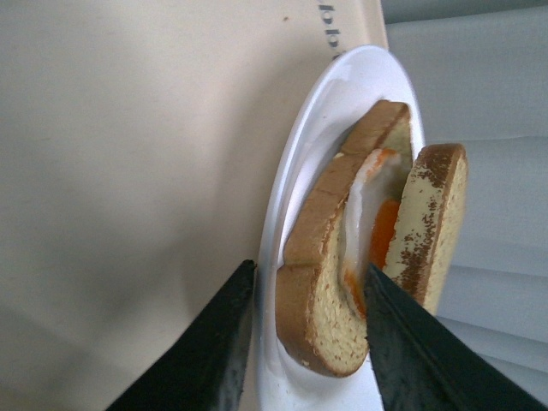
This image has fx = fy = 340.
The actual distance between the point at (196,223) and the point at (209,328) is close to 47 mm.
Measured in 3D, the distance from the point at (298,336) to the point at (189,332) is 59 mm.
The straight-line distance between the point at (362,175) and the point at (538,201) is 212 mm.
